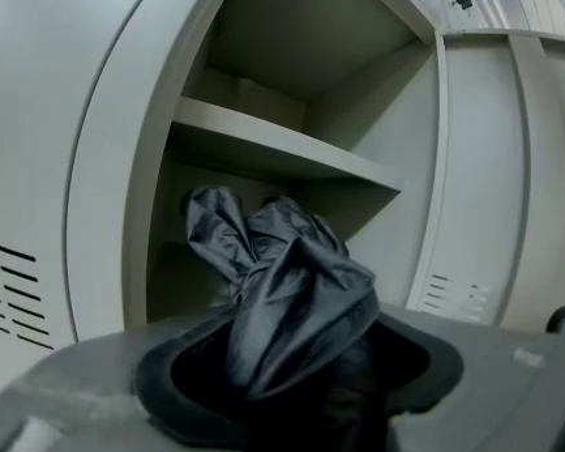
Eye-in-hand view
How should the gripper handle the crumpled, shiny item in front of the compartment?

It should grasp a gathered fold firmly and lift slowly, so that the loose material does not slip or snag.

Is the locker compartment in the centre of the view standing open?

Yes, the compartment is open and its interior is visible.

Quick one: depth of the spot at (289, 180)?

Around 475 millimeters.

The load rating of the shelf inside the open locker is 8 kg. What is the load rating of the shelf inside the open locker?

It is 8 kg.

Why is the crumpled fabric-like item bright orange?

It is not orange; it is dark grey or black.

